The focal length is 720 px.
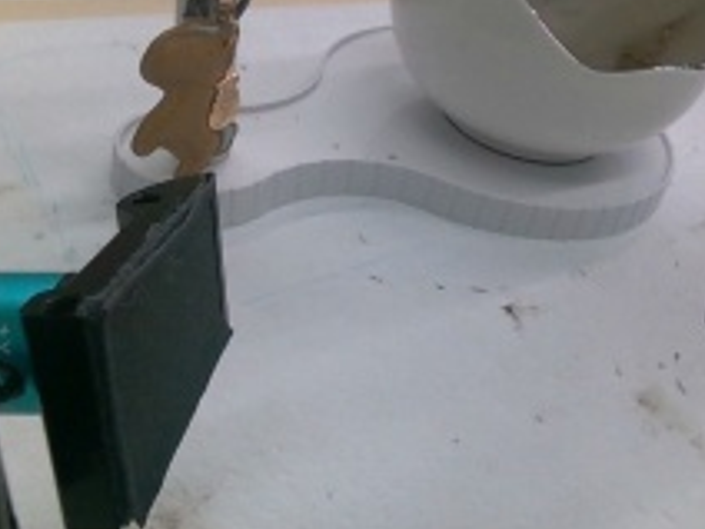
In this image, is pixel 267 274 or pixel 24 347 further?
pixel 267 274

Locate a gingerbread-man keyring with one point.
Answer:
(187,104)

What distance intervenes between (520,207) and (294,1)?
0.224m

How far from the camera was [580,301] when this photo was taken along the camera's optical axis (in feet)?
0.836

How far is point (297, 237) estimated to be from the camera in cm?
25.6

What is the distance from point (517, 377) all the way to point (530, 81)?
4.04 inches

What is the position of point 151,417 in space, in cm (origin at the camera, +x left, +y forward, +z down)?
(2.2, 8.1, 1.6)

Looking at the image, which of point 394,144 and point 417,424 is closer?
point 417,424

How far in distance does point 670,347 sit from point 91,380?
21.8 cm

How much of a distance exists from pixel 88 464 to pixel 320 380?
13.4cm

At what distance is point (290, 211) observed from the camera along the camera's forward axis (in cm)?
26.6

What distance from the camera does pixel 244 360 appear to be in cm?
21.0

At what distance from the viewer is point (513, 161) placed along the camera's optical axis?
295mm

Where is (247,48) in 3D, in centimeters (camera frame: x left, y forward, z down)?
(5.1, 35.6, -10.7)

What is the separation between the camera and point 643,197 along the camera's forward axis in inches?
11.57

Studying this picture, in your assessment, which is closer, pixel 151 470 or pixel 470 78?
pixel 151 470

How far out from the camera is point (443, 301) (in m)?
0.243

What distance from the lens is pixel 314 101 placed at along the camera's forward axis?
0.308m
